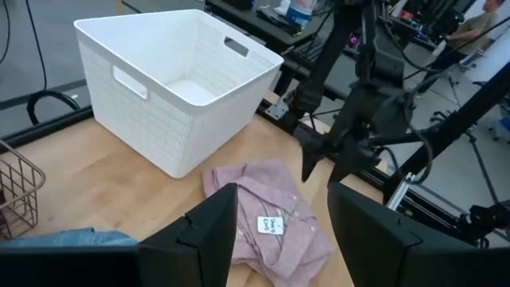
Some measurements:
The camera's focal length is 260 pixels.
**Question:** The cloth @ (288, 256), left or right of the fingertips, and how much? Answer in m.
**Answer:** It comes to 0.044 m right.

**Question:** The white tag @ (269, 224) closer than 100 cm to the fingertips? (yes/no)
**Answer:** yes

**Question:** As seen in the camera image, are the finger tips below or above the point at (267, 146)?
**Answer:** In the camera image, the finger tips are below the point at (267, 146).

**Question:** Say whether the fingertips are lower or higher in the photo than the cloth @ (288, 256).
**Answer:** In the photo, the fingertips appear higher than the cloth @ (288, 256).

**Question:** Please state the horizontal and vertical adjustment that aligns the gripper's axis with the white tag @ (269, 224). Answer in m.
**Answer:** It's 0.013 m right and 0.258 m down.

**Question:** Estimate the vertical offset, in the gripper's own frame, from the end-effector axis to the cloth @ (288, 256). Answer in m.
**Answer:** Move 0.285 m down.

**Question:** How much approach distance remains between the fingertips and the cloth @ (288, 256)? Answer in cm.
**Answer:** 26.7 cm ahead.

